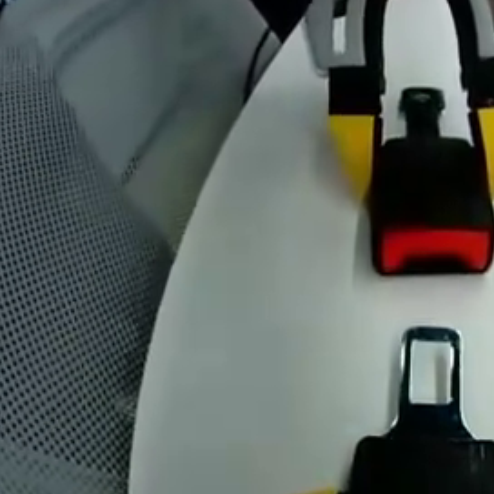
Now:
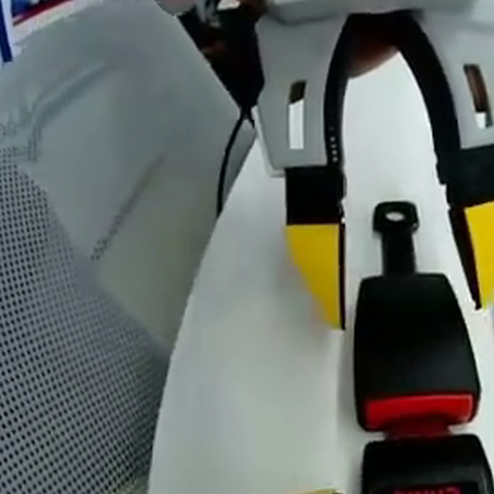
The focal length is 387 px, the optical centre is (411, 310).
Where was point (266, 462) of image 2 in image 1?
[282, 304]
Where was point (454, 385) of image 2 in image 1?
[472, 224]
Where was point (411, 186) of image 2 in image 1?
[435, 83]
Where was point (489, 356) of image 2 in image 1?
out of view
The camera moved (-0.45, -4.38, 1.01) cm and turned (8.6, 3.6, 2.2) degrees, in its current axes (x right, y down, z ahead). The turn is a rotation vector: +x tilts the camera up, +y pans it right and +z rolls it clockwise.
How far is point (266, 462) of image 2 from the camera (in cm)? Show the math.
Same point in image 1: (282, 304)
Lens distortion: too large to triangulate
Depth by eye ≈ 15.8 cm
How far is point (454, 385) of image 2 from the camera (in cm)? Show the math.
Same point in image 1: (472, 224)
Lens distortion: small
Without the rotation = (472, 224) rotated by (-8.6, -3.6, -2.2) degrees = (444, 282)
Disparity in y = 282 − 385 = -103 px
Pixels from centre = 282 − 310 = -28 px
Depth = (focal length × move down − pixels from centre × move ahead) / disparity = (387 × (-4.38) − (-28) × 1.01) / (-103) = (-1695.06 − (-28.28)) / (-103) = -1666.78 / (-103) = 16.2 cm
